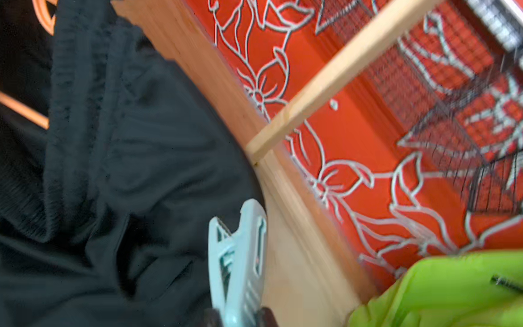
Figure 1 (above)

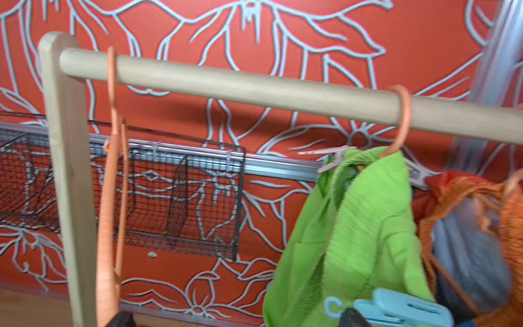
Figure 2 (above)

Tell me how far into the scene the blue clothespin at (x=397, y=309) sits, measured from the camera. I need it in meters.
Around 0.191 metres.

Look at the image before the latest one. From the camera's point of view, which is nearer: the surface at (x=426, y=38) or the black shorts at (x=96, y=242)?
The black shorts at (x=96, y=242).

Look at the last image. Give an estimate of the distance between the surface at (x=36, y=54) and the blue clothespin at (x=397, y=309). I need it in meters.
Around 0.668 metres.

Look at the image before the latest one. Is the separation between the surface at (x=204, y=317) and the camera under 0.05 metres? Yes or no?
No.

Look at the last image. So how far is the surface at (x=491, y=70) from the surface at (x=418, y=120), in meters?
Around 0.345 metres.

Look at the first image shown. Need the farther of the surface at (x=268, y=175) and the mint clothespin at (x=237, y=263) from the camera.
The surface at (x=268, y=175).

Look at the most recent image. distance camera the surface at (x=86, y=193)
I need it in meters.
Around 0.368 metres.

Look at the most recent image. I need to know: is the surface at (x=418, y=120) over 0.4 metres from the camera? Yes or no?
No.

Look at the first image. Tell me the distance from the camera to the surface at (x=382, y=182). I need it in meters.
Around 0.589 metres.

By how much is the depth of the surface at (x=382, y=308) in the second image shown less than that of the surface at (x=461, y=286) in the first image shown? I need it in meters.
0.258 metres.

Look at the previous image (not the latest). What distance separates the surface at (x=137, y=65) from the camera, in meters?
Around 0.190 metres.

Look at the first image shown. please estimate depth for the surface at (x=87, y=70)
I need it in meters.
Around 0.188 metres.

